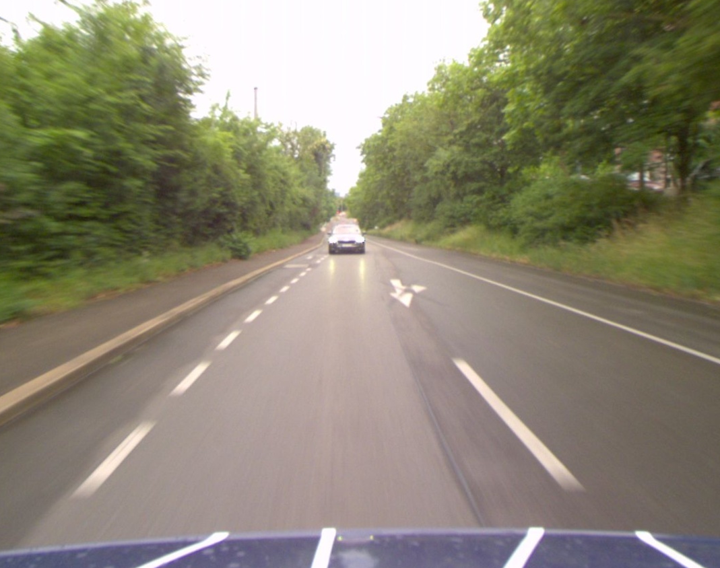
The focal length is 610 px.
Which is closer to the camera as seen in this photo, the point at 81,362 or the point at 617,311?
the point at 81,362

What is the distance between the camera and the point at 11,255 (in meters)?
9.32

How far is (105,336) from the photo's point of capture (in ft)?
27.3

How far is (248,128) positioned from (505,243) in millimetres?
12849

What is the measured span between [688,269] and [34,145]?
1332cm

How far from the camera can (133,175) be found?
13411 millimetres

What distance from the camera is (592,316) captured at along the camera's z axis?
10623 mm

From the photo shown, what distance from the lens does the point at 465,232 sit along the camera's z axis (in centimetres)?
3450

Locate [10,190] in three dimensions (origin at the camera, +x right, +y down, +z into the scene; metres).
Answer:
(-5.56, -1.49, 9.38)

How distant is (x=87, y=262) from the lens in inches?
484

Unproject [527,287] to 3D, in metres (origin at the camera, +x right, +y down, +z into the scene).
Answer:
(4.12, 0.03, 15.47)

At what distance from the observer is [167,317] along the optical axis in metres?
10.00

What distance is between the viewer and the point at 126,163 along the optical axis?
12358mm

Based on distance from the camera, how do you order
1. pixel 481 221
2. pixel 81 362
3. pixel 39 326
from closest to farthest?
pixel 81 362 → pixel 39 326 → pixel 481 221

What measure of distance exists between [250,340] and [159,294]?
4.94 m

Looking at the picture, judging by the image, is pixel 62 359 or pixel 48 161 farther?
pixel 48 161

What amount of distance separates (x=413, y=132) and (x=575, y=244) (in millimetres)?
34800

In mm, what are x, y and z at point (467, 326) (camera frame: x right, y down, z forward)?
(1598, 615, 9501)

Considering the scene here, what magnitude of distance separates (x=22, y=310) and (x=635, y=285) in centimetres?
1293

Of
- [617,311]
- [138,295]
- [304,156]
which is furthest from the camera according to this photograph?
[304,156]

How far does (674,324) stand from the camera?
10.3 meters

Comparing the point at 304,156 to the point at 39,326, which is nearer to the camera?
the point at 39,326

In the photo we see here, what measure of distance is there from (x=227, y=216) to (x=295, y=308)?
1259 cm
